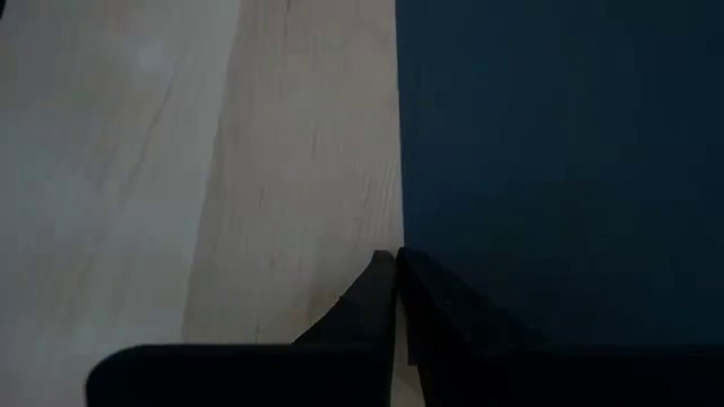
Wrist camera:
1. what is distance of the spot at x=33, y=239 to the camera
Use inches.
5 inches
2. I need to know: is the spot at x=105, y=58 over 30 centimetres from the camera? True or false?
False
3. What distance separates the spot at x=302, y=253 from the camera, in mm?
111 millimetres
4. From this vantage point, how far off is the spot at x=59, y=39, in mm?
141 millimetres
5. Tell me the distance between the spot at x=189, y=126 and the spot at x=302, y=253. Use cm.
6 centimetres
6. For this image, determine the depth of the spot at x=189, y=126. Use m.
0.12 metres
